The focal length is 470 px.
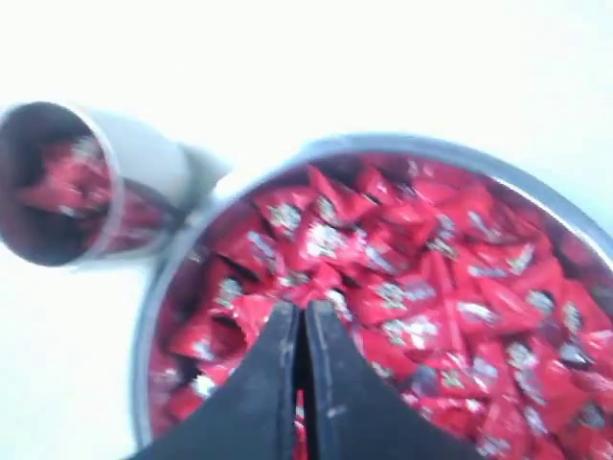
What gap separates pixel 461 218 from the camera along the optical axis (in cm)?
19.9

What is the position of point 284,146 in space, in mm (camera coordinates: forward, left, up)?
(238, 10, 32)

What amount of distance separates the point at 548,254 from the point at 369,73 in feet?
0.371

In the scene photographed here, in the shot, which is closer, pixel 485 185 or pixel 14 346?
pixel 485 185

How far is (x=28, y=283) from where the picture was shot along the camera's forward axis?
27.8 cm

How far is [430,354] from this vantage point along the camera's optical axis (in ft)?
0.691

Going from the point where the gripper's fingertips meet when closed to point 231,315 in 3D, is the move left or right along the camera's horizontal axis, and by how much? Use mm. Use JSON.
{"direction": "left", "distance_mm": 35}

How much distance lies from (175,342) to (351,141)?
12.8cm

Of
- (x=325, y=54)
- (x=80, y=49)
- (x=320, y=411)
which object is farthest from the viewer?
(x=80, y=49)

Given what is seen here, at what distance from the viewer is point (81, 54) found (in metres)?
0.261

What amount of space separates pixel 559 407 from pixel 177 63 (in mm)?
235

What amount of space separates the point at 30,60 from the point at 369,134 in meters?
0.204

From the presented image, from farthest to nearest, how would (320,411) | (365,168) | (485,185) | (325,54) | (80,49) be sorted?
1. (80,49)
2. (325,54)
3. (365,168)
4. (485,185)
5. (320,411)

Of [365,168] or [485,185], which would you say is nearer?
[485,185]

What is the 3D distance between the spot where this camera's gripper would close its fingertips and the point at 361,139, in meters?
0.099

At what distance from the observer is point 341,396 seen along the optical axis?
7.5cm

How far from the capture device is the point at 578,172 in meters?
0.211

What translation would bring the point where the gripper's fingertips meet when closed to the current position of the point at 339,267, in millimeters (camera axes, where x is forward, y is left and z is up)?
(98, -17, 5)

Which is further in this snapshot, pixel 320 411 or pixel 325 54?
pixel 325 54

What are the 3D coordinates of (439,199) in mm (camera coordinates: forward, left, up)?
(201, -57, 4)

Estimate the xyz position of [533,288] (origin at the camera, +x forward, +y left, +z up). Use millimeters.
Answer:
(199, -96, -33)

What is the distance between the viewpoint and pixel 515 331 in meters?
0.189

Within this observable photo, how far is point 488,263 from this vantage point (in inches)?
7.95

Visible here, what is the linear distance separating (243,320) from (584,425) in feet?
0.495

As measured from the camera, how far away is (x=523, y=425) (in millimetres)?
196

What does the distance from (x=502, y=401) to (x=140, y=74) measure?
235 mm

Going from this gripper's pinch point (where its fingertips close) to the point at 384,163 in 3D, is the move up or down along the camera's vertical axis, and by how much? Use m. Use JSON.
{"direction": "up", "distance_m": 0.052}
